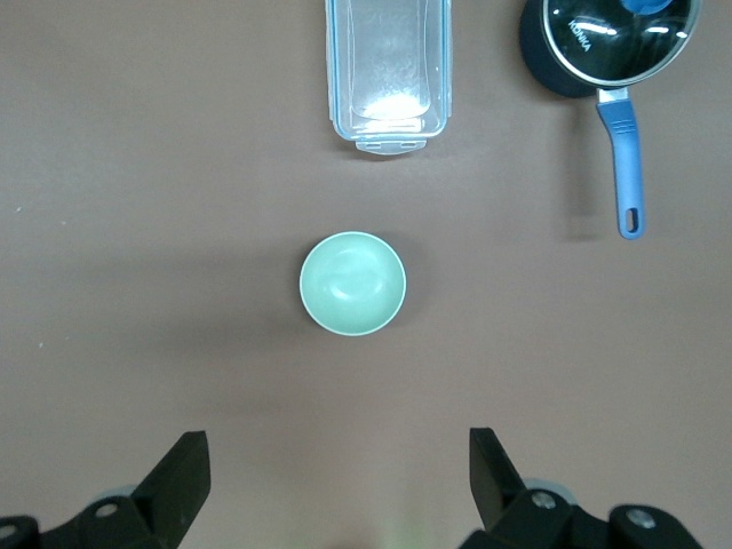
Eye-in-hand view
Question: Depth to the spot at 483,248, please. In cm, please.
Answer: Roughly 59.9cm.

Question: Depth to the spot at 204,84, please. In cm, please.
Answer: Roughly 55.4cm.

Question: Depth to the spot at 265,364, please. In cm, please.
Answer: Roughly 61.8cm.

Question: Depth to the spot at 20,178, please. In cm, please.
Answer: Roughly 56.9cm.

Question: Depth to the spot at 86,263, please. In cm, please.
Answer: Roughly 59.0cm.

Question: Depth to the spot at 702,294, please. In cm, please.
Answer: Roughly 61.4cm.

